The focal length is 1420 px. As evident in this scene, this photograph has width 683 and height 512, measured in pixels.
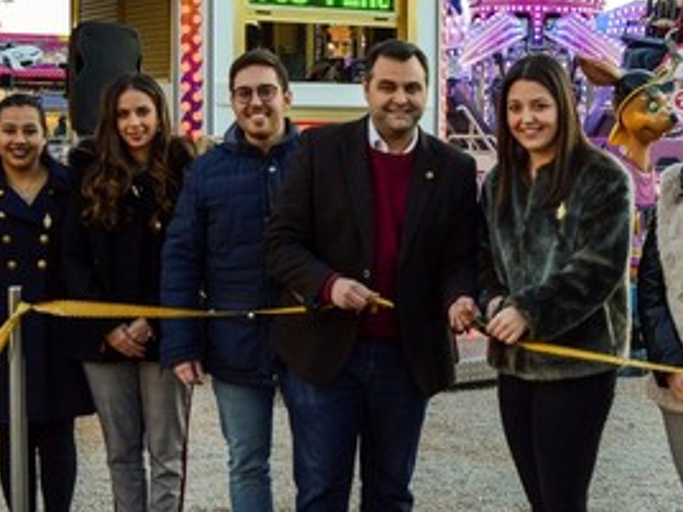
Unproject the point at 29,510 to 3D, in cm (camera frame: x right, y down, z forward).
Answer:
(-106, 87, 493)

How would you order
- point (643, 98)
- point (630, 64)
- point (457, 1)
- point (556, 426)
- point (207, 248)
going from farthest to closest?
point (457, 1) > point (630, 64) > point (643, 98) > point (207, 248) > point (556, 426)

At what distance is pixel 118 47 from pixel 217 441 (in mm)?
2281

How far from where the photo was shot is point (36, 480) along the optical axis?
535cm

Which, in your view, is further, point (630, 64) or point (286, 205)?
point (630, 64)

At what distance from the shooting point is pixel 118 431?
486 centimetres

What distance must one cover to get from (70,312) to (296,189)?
952 mm

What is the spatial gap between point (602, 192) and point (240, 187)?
124 centimetres

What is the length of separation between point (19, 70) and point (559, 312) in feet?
107

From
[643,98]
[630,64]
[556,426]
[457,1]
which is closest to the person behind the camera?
[556,426]

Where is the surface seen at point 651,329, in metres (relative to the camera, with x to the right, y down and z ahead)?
(0.86, 0.20, 3.88)

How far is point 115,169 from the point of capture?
4776 millimetres

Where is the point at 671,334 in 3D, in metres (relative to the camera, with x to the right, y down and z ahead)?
(0.90, 0.21, 3.81)

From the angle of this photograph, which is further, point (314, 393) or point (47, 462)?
point (47, 462)

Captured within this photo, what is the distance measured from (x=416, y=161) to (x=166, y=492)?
1472mm

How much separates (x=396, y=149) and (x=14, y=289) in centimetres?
145

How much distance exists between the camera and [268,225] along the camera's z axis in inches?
172

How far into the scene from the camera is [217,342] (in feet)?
15.1

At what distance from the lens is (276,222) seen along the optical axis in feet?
13.9

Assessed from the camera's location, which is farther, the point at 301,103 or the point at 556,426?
the point at 301,103

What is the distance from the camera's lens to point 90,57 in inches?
314

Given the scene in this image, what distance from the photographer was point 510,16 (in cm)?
2148

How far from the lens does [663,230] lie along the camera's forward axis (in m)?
3.87
